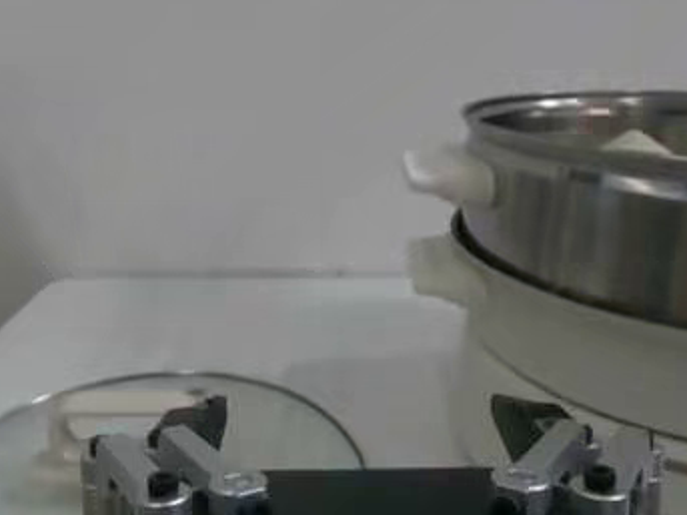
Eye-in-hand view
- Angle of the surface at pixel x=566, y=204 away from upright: 2 degrees
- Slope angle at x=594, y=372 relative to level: 88 degrees
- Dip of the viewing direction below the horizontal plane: 21 degrees
